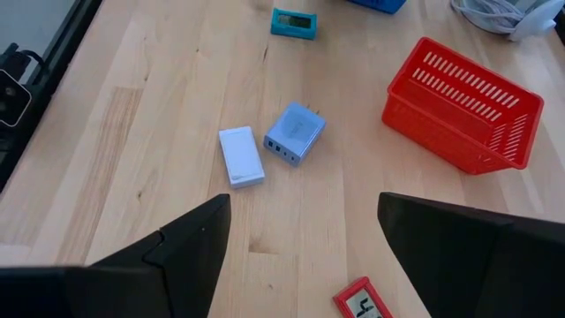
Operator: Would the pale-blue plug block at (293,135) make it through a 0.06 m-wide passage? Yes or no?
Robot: Yes.
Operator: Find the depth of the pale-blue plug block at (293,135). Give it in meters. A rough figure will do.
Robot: Approximately 0.30 m.
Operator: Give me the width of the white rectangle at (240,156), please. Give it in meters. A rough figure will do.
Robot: Approximately 0.04 m.
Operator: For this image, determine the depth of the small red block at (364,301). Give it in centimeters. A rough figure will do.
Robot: Approximately 25 cm.
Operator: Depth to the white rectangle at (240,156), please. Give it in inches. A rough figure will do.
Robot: Approximately 12 in.
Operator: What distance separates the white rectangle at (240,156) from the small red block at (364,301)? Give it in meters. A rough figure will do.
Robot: Approximately 0.18 m.
